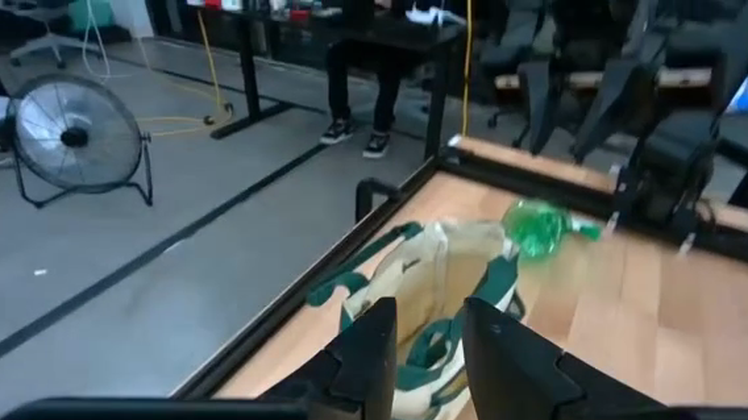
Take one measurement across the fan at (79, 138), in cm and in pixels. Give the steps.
Physical span: about 53.7 cm
Opposite edges: (78, 77), (81, 192)
Apparent span = sqrt((81 - 78)^2 + (192 - 77)^2) = 115 px
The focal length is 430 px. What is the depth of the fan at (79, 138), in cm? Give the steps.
Depth = focal length * physical span / apparent span = 430 * 53.7 / 115 = 200.8 cm
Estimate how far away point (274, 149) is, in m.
2.796
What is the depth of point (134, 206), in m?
2.195
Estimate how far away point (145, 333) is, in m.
1.535
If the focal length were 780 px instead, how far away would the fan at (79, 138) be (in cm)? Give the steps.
Depth = focal length * physical span / apparent span = 780 * 53.7 / 115 = 364.2 cm
